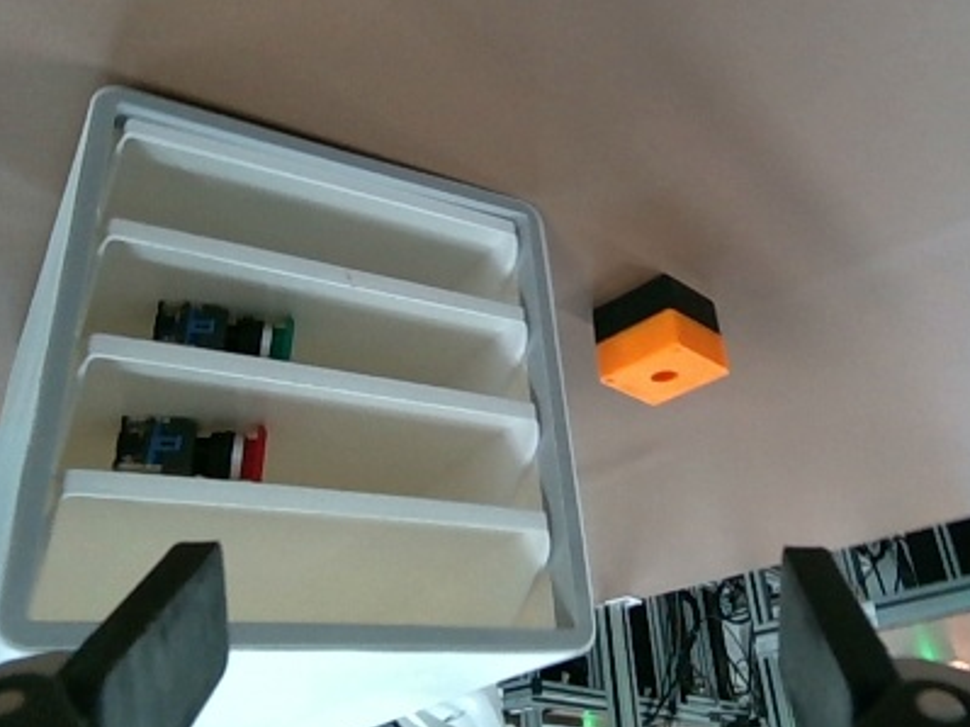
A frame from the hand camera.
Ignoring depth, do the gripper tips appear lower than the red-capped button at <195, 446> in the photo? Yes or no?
Yes.
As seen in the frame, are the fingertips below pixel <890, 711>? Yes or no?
No.
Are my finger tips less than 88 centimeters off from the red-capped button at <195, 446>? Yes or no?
Yes.
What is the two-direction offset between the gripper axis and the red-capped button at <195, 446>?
Left by 19.2 centimeters / down by 8.1 centimeters.
